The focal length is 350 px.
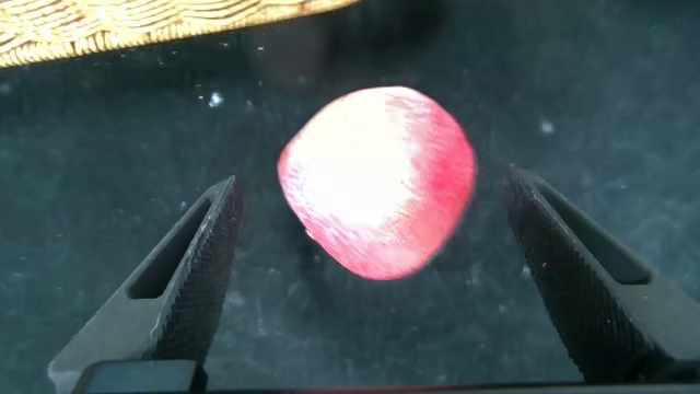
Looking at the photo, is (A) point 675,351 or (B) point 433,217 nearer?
(A) point 675,351

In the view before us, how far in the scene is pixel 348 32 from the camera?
163 mm

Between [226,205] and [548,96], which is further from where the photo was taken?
[548,96]

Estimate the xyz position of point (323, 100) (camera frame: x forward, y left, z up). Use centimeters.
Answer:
(16.5, 0.9, 4.5)

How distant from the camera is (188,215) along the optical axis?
0.10 m

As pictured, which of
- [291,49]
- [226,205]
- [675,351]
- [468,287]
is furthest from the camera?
[468,287]

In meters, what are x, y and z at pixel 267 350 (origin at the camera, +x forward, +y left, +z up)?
(0.178, 0.038, -0.078)

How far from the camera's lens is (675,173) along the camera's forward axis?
0.18 meters

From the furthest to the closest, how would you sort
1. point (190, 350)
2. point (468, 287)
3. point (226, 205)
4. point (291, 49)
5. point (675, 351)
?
point (468, 287) > point (291, 49) > point (226, 205) > point (190, 350) > point (675, 351)

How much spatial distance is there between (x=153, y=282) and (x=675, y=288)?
112mm

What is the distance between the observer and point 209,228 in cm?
9.5

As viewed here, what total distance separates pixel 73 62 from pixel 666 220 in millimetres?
304

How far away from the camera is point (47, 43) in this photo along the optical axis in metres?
0.14

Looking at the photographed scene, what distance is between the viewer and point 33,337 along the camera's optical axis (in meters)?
0.17

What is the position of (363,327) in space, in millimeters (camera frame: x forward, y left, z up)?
(181, -11, -68)

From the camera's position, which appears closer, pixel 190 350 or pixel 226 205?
pixel 190 350

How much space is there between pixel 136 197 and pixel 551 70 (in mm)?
209

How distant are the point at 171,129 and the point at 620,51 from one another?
22.1 centimetres

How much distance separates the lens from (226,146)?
165mm

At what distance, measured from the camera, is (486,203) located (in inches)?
7.00

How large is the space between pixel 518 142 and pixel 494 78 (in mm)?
34

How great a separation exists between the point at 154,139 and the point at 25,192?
2.50 inches

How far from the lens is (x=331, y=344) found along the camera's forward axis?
7.10 inches
